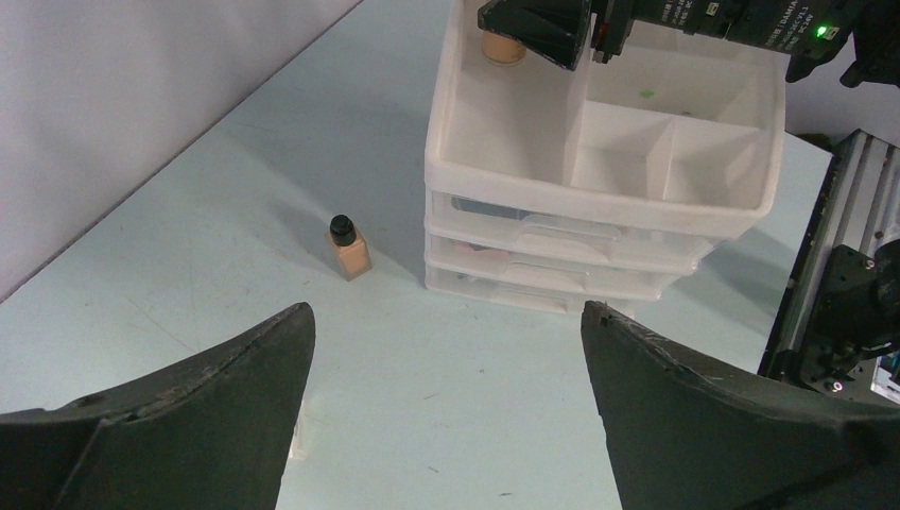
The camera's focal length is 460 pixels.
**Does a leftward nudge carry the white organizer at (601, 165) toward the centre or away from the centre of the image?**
toward the centre

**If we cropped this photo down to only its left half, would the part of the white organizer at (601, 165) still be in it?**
no

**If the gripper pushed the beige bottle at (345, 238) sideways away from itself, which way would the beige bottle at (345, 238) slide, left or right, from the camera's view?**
left

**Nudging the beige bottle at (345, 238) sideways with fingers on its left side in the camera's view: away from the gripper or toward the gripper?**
toward the gripper

